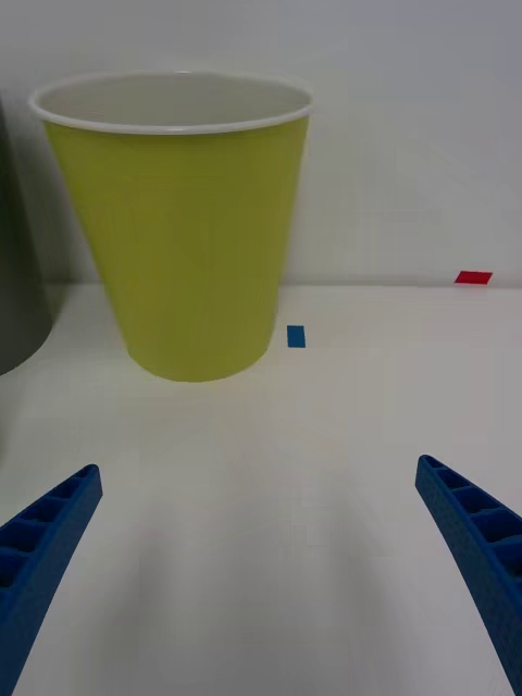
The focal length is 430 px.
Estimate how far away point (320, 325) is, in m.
0.483
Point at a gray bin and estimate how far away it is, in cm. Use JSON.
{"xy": [16, 283], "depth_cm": 38.1}
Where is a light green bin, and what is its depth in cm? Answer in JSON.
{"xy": [190, 228], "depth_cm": 29.3}
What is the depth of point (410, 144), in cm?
44.2
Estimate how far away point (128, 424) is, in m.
0.368
